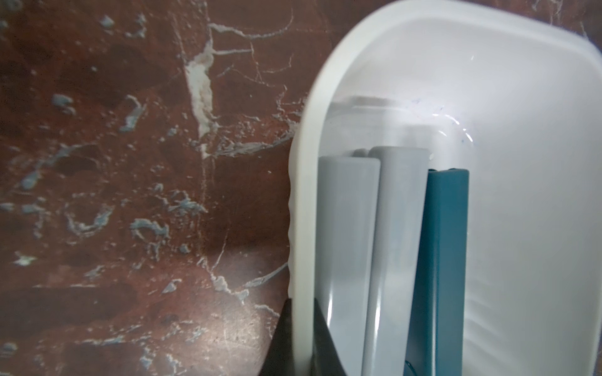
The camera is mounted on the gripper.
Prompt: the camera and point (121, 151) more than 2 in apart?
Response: yes

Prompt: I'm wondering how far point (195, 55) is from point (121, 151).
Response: The distance is about 2.2 in.

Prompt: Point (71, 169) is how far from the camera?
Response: About 3.7 in.

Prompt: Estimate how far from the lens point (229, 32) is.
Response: Roughly 4.3 in from the viewpoint.

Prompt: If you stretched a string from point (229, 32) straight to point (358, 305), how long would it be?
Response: Somewhere around 5.7 in.

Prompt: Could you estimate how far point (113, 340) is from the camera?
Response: Around 4.2 in.

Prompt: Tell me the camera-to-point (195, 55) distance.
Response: The camera is 4.1 in from point (195, 55).

